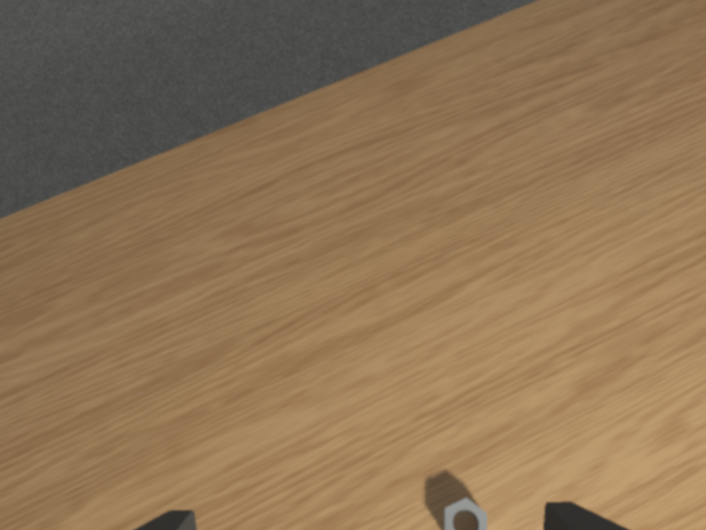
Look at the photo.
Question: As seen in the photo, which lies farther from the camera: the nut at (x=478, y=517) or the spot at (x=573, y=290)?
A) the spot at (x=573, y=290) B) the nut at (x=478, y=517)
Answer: A

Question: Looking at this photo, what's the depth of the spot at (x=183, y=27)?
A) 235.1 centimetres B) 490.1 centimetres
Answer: A

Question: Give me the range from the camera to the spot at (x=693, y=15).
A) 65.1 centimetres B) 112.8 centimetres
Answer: A

